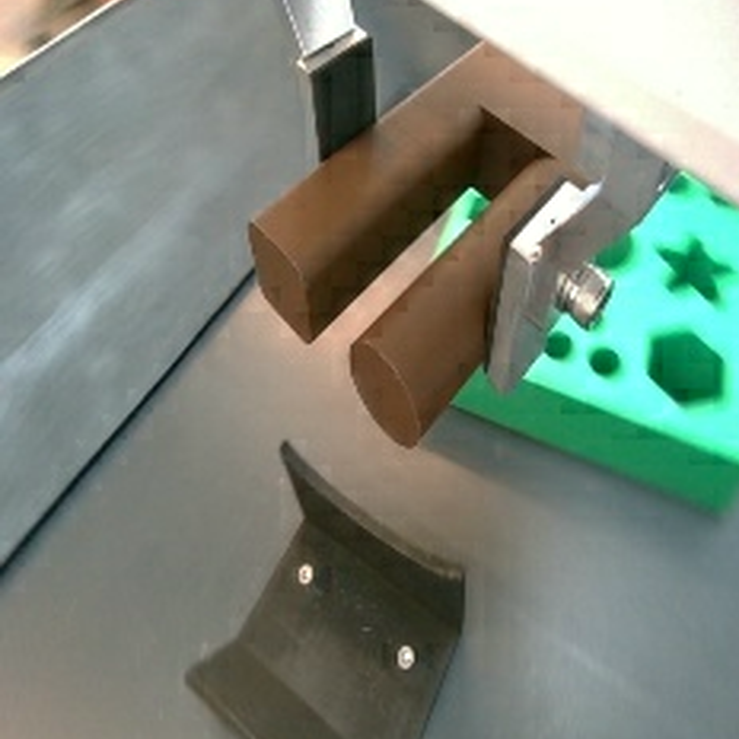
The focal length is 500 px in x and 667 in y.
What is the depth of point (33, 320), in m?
0.37
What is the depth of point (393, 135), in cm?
15.3
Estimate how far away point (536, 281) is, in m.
0.11
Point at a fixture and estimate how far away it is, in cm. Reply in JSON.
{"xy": [332, 635], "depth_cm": 30.4}
